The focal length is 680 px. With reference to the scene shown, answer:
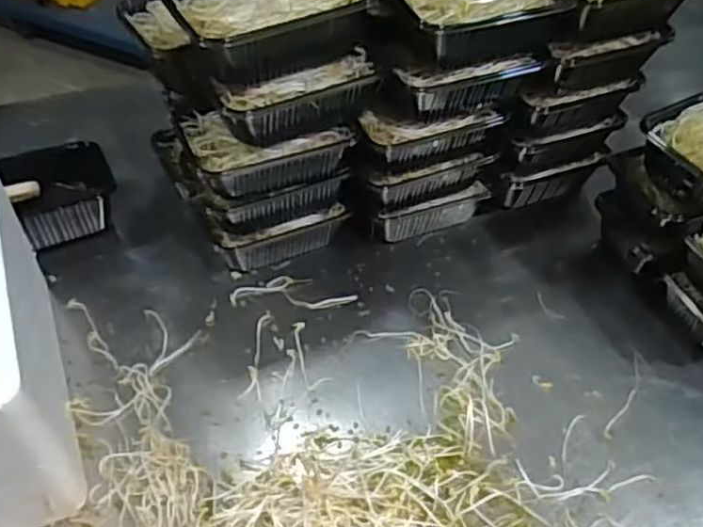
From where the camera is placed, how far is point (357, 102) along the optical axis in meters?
0.712

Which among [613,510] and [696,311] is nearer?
[613,510]

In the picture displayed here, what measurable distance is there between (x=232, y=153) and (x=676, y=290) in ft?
1.719

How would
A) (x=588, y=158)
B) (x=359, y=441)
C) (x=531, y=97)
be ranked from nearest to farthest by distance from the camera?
(x=359, y=441) → (x=531, y=97) → (x=588, y=158)

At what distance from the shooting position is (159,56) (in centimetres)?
72.9

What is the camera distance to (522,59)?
0.740 metres

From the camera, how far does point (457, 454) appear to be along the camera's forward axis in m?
0.683

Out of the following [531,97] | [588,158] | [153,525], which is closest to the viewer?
[153,525]

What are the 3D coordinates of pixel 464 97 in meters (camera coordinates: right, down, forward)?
(0.123, -0.180, 0.741)

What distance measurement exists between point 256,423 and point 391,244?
0.991 feet

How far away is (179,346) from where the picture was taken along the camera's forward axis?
769mm

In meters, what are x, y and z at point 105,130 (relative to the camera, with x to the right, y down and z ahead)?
(-0.361, -0.195, 1.038)

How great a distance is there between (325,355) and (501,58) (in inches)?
14.73

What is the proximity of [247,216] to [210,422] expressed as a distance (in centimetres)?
23.1

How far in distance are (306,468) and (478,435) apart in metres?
0.181

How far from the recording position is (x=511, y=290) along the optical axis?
84.5 centimetres

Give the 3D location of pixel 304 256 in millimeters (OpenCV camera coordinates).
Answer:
(-59, -8, 875)

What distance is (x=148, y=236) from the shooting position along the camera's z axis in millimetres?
896

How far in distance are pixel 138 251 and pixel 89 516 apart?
0.348 meters

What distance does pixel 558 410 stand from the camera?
0.726m

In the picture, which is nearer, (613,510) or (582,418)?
(613,510)

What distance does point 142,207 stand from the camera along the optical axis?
930 millimetres

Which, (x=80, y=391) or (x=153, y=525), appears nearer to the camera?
(x=153, y=525)
